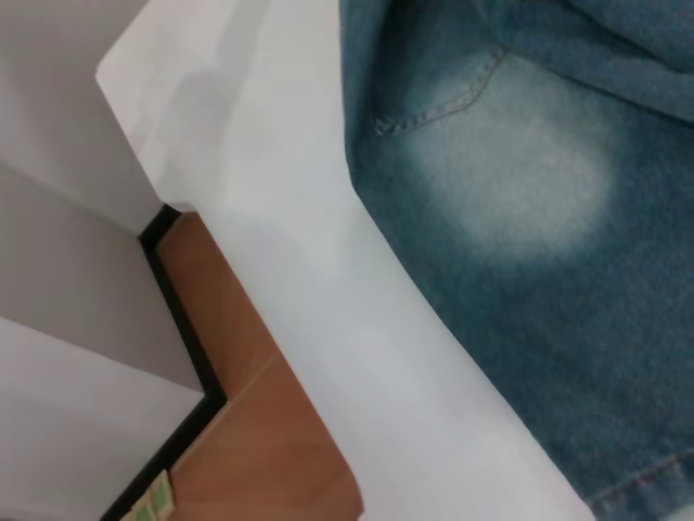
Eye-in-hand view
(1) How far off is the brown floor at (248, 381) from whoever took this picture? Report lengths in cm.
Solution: Estimated at 151 cm.
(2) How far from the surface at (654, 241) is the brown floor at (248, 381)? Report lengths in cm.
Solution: Looks like 131 cm.
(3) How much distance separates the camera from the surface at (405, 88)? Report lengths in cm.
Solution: I'd estimate 43 cm.
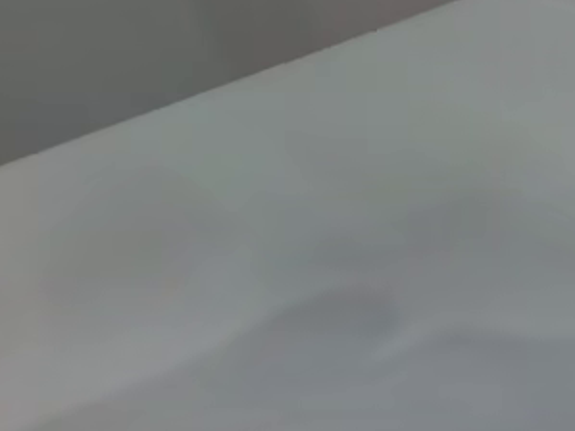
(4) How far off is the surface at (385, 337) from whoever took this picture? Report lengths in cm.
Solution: Estimated at 43 cm.
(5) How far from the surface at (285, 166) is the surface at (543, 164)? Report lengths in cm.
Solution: Looks like 15 cm.
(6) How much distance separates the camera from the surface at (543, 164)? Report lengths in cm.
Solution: I'd estimate 53 cm.
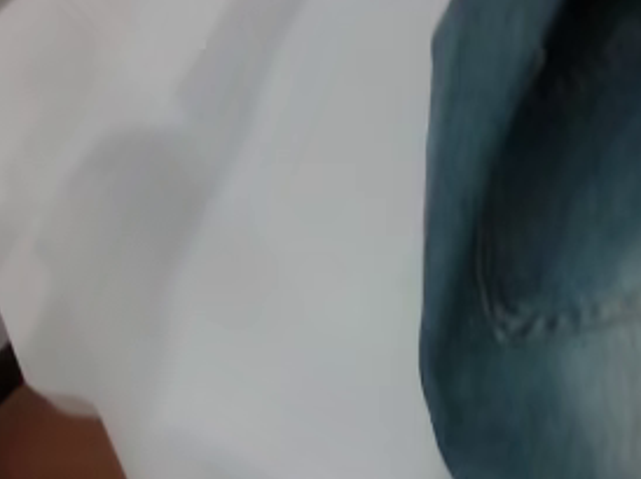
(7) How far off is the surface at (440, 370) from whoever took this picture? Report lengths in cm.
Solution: Estimated at 43 cm.
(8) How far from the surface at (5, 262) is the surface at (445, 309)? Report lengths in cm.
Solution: Looks like 31 cm.
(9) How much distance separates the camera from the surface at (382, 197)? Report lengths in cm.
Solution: I'd estimate 54 cm.
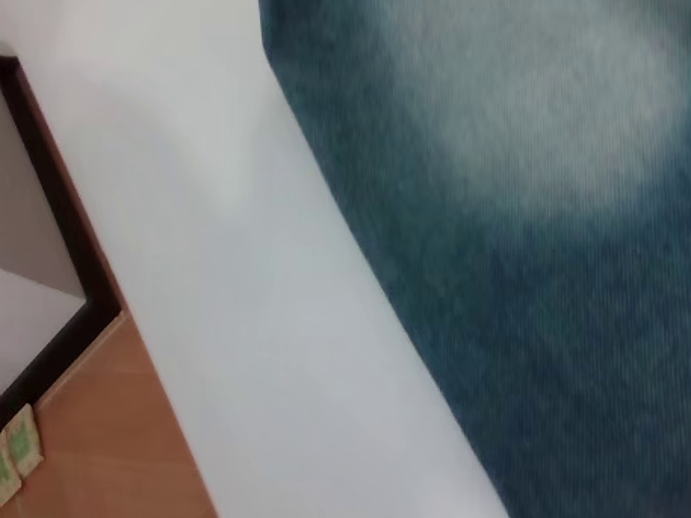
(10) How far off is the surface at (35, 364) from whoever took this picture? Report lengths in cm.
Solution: Estimated at 149 cm.
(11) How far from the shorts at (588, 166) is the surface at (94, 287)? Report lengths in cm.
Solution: Looks like 133 cm.
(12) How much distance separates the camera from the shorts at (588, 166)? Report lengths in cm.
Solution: I'd estimate 25 cm.
